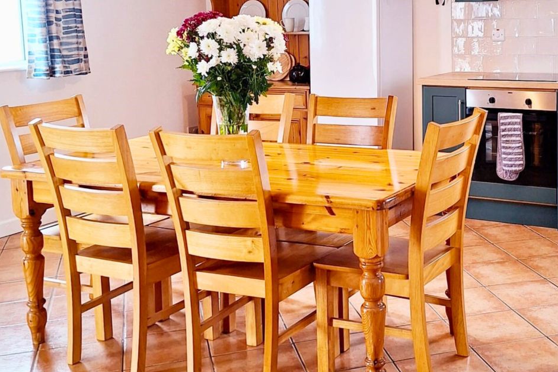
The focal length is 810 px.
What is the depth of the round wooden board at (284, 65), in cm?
644.1
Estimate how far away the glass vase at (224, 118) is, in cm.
320.1
